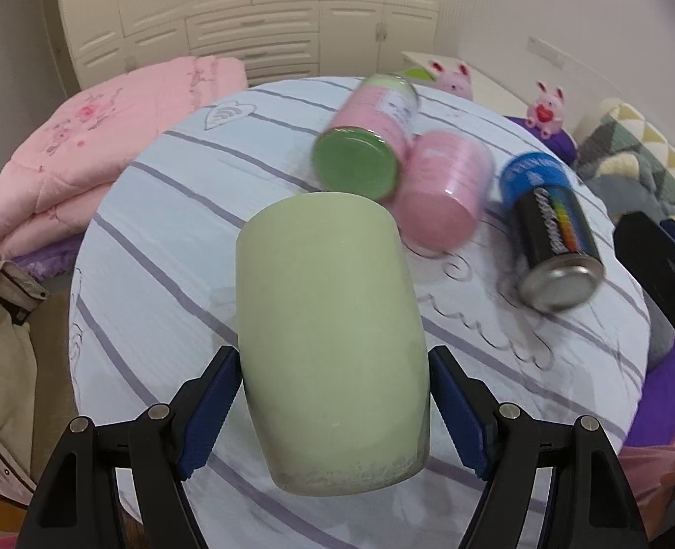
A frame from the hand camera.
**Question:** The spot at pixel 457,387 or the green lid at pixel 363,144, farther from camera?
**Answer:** The green lid at pixel 363,144.

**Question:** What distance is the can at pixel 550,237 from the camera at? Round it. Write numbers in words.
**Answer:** Fifteen centimetres.

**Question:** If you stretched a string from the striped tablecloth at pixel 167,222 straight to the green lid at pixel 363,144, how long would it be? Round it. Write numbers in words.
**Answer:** Sixteen centimetres.

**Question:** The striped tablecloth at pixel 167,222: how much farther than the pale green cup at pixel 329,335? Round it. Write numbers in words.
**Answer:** Twelve centimetres.

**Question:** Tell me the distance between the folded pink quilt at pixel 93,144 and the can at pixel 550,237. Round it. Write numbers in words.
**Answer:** Ninety-four centimetres.

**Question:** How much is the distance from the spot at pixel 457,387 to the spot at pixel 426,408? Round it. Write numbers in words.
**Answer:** Two centimetres.

